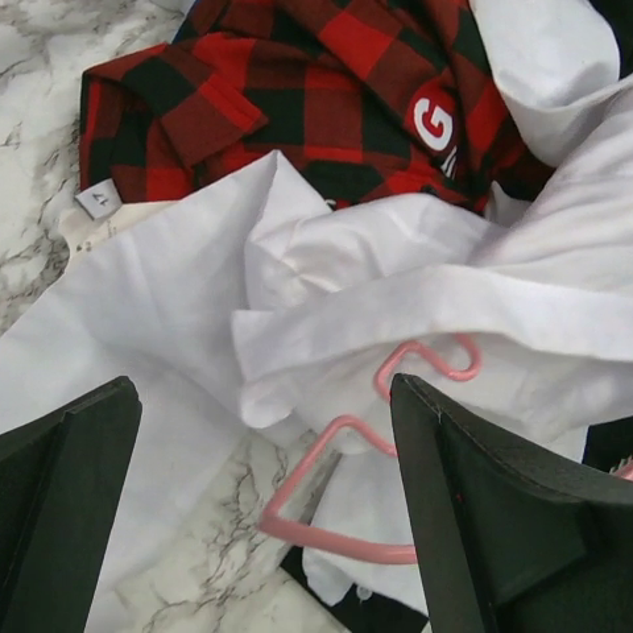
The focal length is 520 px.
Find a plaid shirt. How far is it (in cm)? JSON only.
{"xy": [372, 92], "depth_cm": 31.3}
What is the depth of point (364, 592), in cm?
35.8
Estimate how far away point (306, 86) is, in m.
0.32
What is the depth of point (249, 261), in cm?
28.2
